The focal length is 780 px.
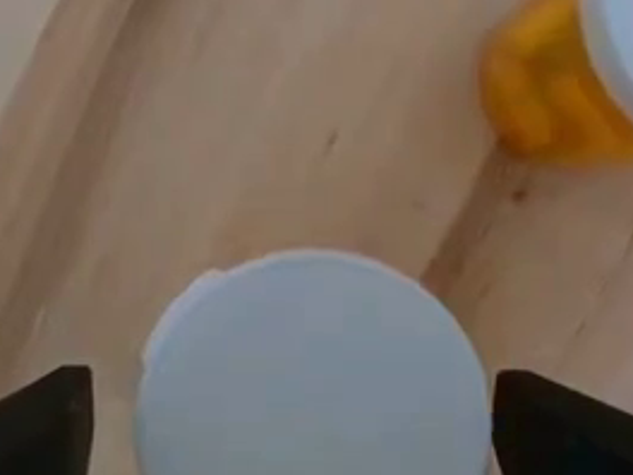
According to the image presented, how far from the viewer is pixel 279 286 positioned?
10.2 centimetres

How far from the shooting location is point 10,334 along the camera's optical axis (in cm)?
16.1

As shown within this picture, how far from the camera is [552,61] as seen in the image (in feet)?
0.437

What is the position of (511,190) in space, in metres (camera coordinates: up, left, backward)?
(0.010, -0.041, -0.172)

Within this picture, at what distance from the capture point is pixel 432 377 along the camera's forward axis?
0.104 metres

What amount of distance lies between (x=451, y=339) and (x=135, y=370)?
8.4cm

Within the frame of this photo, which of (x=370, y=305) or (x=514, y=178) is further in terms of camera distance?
(x=514, y=178)

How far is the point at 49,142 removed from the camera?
0.161 meters

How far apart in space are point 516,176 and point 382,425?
86 mm

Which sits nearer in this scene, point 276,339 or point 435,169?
point 276,339

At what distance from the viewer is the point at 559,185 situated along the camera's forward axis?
0.569ft

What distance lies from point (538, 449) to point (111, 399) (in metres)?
0.100

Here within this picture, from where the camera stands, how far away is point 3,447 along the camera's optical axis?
0.075 meters

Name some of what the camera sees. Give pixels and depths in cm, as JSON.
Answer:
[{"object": "white-capped bottle", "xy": [315, 425], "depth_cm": 10.2}]

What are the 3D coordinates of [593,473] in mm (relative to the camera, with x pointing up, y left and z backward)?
(-25, -29, -84)

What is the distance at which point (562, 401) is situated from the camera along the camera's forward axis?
0.095 m
